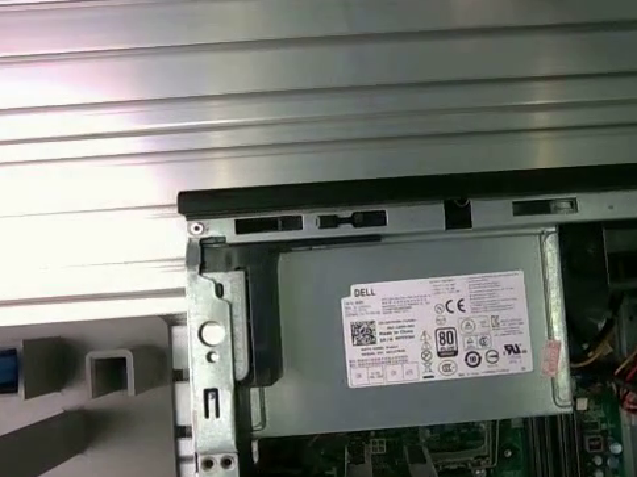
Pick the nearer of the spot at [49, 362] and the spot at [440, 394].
The spot at [440, 394].

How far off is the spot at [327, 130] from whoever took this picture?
388 mm.

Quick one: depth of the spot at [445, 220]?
208 mm.

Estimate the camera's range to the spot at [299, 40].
396 mm.

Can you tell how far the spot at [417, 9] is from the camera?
394 mm.

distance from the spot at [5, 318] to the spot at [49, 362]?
55 mm.

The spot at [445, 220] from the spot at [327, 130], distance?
199 mm.

